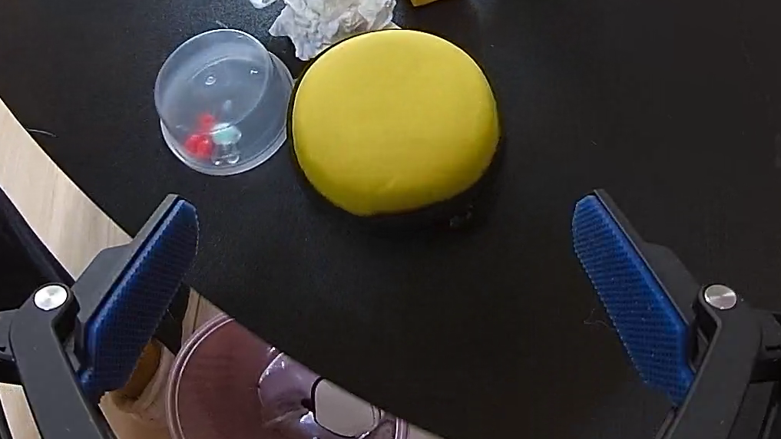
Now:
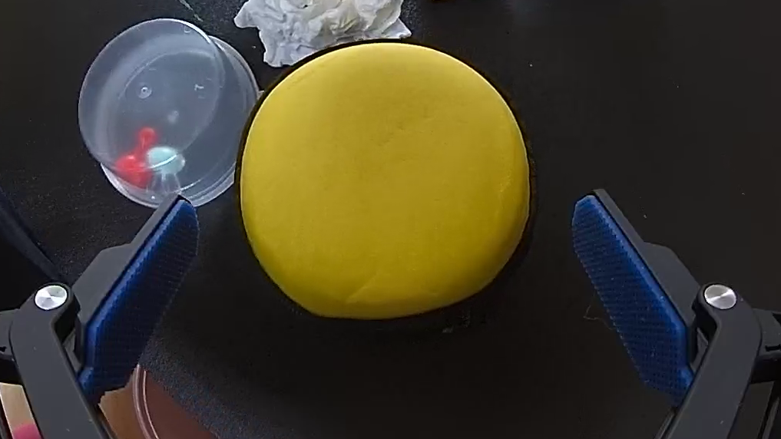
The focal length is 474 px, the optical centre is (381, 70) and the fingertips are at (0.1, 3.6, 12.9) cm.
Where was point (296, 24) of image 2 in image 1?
[319, 27]
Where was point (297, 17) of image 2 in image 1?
[320, 21]
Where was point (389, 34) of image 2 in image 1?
[387, 28]
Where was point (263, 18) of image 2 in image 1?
[293, 25]
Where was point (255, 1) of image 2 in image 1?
[286, 13]
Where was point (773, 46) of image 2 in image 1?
[694, 15]
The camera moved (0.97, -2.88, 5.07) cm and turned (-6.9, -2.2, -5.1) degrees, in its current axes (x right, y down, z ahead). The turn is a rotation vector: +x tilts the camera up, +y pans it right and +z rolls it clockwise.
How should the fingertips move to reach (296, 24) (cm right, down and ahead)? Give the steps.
In image 1: (319, 27)
Lens distortion: small
With the camera's turn undone = (319, 27) rotated by (6.9, 2.2, 5.1) degrees = (343, -36)
Shift in y = -36 − 24 = -60 px
Pixels from centre = -36 − 70 = -106 px
Depth = (focal length × move down − pixels from centre × move ahead) / shift = (474 × (-2.88) − (-106) × 5.07) / (-60) = (-1365.12 − (-537.42)) / (-60) = -827.7 / (-60) = 13.8 cm
Right of the camera = (x − centre x) × depth / focal length = (296 − 381) × 13.8 / 474 = -2.5 cm
Down from the camera = (y − centre y) × depth / focal length = (24 − 70) × 13.8 / 474 = -1.3 cm
From the fingertips = (right, down, depth) − fingertips = (-2.5, -1.3, 13.8) − (0.1, 3.6, 12.9) = (-2.6, -4.9, 0.9) cm
Between the fingers? no
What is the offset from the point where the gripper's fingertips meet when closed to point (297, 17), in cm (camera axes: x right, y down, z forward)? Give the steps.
In image 1: (320, 21)
Lens distortion: small
With the camera's turn undone = (320, 21) rotated by (6.9, 2.2, 5.1) degrees = (345, -42)
Shift in y = -42 − 17 = -59 px
Pixels from centre = -42 − 70 = -112 px
Depth = (focal length × move down − pixels from centre × move ahead) / shift = (474 × (-2.88) − (-112) × 5.07) / (-59) = (-1365.12 − (-567.84)) / (-59) = -797.28 / (-59) = 13.5 cm
Right of the camera = (x − centre x) × depth / focal length = (297 − 381) × 13.5 / 474 = -2.4 cm
Down from the camera = (y − centre y) × depth / focal length = (17 − 70) × 13.5 / 474 = -1.5 cm
From the fingertips = (right, down, depth) − fingertips = (-2.4, -1.5, 13.5) − (0.1, 3.6, 12.9) = (-2.5, -5.1, 0.6) cm
Between the fingers? no
